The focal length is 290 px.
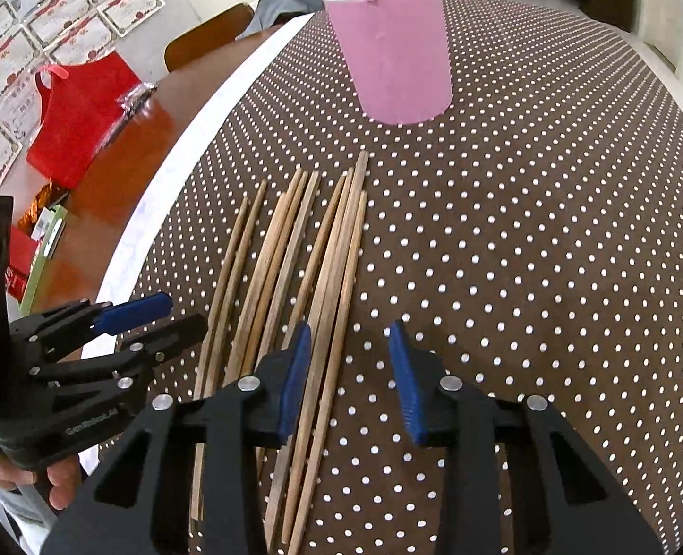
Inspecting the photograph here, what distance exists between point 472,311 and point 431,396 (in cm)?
8.2

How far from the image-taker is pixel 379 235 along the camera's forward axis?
0.575 feet

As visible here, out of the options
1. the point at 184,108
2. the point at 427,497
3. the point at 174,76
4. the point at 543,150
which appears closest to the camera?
the point at 427,497

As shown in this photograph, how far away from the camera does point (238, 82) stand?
1.096ft

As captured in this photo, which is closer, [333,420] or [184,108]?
[333,420]

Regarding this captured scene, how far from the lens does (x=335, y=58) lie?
0.290m

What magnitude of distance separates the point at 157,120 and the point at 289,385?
562mm

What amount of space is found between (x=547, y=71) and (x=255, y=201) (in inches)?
12.85

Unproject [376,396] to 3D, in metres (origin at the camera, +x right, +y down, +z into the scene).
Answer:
(0.017, 0.061, 0.140)

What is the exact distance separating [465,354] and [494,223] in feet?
0.259

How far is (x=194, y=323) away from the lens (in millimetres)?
144

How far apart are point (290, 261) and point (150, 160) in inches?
13.01

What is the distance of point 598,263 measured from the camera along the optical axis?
12.3 cm

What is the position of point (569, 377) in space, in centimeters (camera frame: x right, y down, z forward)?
(11.5, 5.3, 10.9)

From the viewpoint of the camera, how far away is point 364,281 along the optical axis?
0.167 meters

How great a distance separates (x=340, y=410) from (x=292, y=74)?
36.3 centimetres

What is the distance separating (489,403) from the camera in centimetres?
6.6

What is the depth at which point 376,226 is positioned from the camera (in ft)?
0.586

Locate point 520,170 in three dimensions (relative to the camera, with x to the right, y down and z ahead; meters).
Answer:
(0.122, -0.072, 0.163)

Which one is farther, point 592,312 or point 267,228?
point 267,228

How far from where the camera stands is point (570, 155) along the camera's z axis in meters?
0.153

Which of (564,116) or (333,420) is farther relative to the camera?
(564,116)

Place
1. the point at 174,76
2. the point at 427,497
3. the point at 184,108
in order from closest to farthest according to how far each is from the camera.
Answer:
the point at 427,497
the point at 184,108
the point at 174,76
